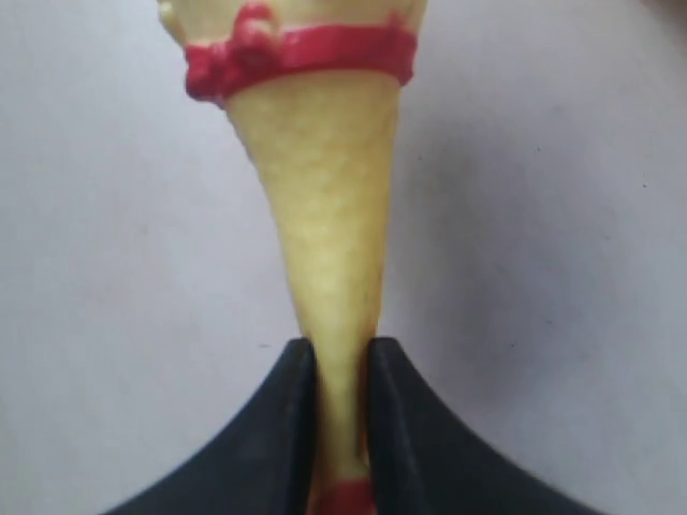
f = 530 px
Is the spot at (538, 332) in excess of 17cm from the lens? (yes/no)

yes

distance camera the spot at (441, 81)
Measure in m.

0.238

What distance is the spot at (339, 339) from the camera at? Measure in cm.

10.5

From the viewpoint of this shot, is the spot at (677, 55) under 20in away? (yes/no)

yes

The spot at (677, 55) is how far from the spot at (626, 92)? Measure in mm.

27

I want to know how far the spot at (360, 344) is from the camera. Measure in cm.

10.7

